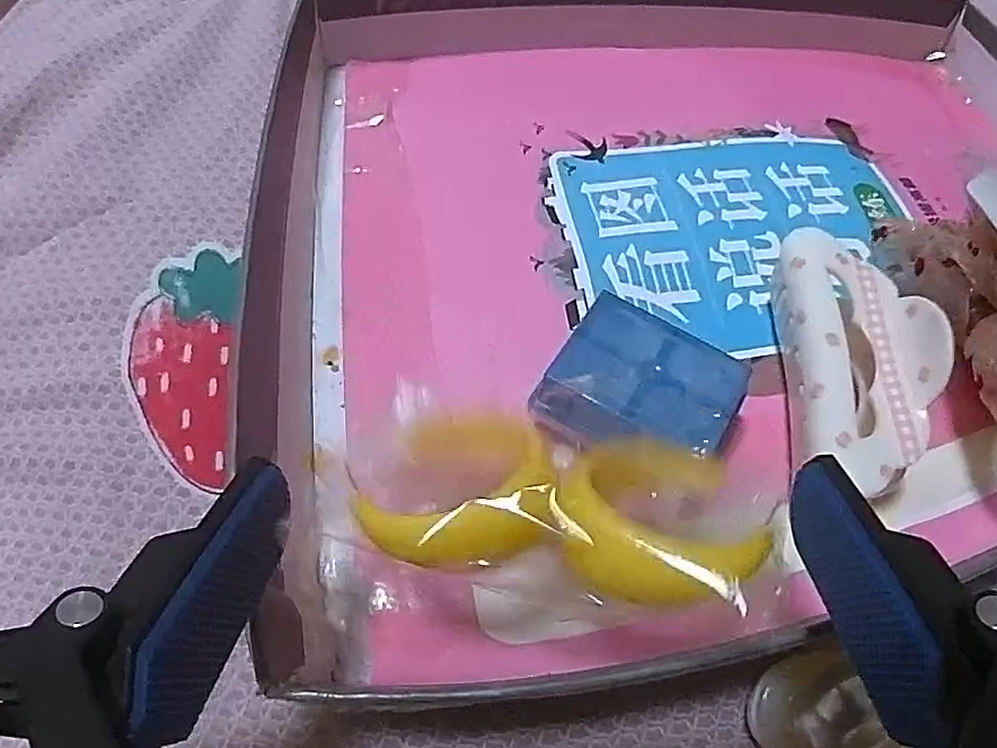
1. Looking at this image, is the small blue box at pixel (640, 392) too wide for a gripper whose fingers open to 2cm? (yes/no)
yes
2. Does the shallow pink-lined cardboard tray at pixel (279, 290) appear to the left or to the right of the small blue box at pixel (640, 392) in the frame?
left
